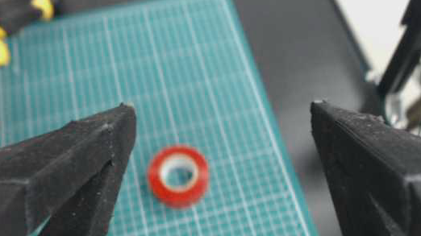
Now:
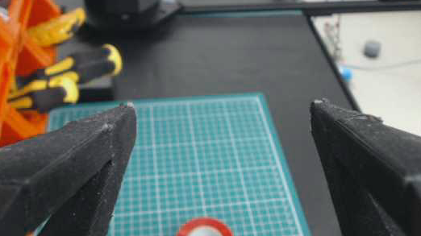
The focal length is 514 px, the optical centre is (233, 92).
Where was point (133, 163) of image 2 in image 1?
[94, 89]
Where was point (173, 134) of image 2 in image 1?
[133, 48]
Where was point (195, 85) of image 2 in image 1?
out of view
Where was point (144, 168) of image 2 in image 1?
[107, 92]
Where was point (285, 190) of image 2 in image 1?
[256, 100]
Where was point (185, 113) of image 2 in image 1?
[143, 21]
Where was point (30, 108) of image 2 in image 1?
out of view
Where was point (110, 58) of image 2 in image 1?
[34, 4]
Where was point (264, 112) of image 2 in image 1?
[229, 8]
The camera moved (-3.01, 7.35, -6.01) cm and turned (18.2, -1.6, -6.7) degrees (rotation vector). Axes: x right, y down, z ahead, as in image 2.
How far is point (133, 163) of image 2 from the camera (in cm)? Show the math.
Same point in image 1: (94, 89)
Lens distortion: small
With the camera's turn undone = (94, 89) rotated by (-18.2, 1.6, 6.7) degrees = (95, 240)
Parallax in y = 240 − 163 = 77 px
Pixels from centre = 240 − 92 = 148 px
Depth = (focal length × move down − pixels from centre × move ahead) / parallax = (514 × 7.35 − 148 × (-6.01)) / 77 = (3777.9 − (-889.48)) / 77 = 4667.38 / 77 = 60.6 cm
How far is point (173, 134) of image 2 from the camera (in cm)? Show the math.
Same point in image 1: (133, 48)
Lens distortion: small
With the camera's turn undone = (133, 48) rotated by (-18.2, 1.6, 6.7) degrees = (142, 202)
Parallax in y = 202 − 134 = 68 px
Pixels from centre = 202 − 92 = 110 px
Depth = (focal length × move down − pixels from centre × move ahead) / parallax = (514 × 7.35 − 110 × (-6.01)) / 68 = (3777.9 − (-661.1)) / 68 = 4439 / 68 = 65.3 cm
